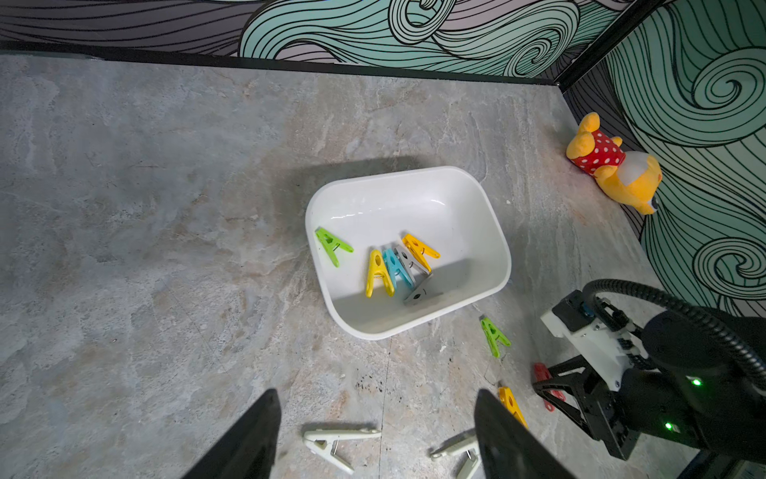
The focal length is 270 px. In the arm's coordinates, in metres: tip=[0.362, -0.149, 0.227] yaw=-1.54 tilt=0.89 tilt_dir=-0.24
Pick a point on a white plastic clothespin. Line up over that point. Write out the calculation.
White plastic clothespin: at (320, 441)
Spot straight below the gripper: (315, 372)
Error right in the image ≈ 0.010 m
Error up in the image ≈ -0.059 m
Image right, in the arm's axes = (cos(yaw), sin(yaw)) = (cos(-1.54), sin(-1.54)) = (0.031, -1.000)
Image up, in the arm's axes = (-sin(yaw), cos(yaw)) = (1.000, 0.031)
Move = error right * image right + error up * image up = 0.010 * (0.031, -1.000) + (-0.059) * (1.000, 0.031) = (-0.059, -0.012) m
Target = tip + move = (0.362, -0.149) + (-0.059, -0.012) = (0.303, -0.161) m
Distance to move = sqrt((-0.059)^2 + (-0.012)^2) = 0.060 m
Lined up before the move (within 0.02 m)? 0.060 >= 0.02, so no
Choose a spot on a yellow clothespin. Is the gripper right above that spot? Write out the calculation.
Yellow clothespin: at (376, 272)
Spot straight below the gripper: (315, 372)
Error right in the image ≈ 0.065 m
Error up in the image ≈ 0.106 m
Image right, in the arm's axes = (cos(yaw), sin(yaw)) = (cos(-1.54), sin(-1.54)) = (0.031, -1.000)
Image up, in the arm's axes = (-sin(yaw), cos(yaw)) = (1.000, 0.031)
Move = error right * image right + error up * image up = 0.065 * (0.031, -1.000) + 0.106 * (1.000, 0.031) = (0.108, -0.062) m
Target = tip + move = (0.362, -0.149) + (0.108, -0.062) = (0.470, -0.211) m
Distance to move = sqrt(0.108^2 + (-0.062)^2) = 0.125 m
Lined up (within 0.02 m)? 0.125 >= 0.02, so no
